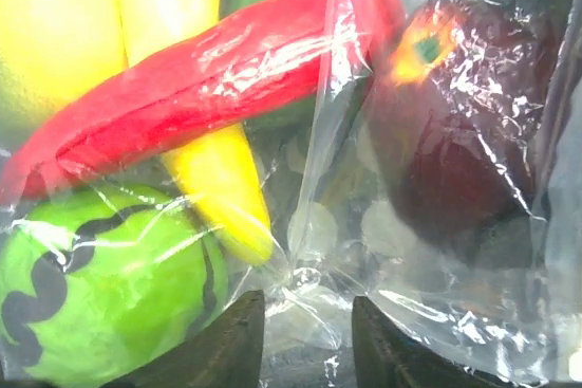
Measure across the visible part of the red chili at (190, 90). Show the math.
True span ≈ 2.9 cm
Endpoints: (172, 45), (207, 131)
Apparent span = √((207 - 172)² + (131 - 45)²) = 93 px
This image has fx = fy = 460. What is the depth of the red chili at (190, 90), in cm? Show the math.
Depth = focal length · true span / apparent span = 460 · 2.9 / 93 = 14.3 cm
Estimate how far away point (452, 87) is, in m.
0.115
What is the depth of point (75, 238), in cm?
13.7
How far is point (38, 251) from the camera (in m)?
0.136
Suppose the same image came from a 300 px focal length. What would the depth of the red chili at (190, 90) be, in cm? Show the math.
Depth = focal length · true span / apparent span = 300 · 2.9 / 93 = 9.4 cm
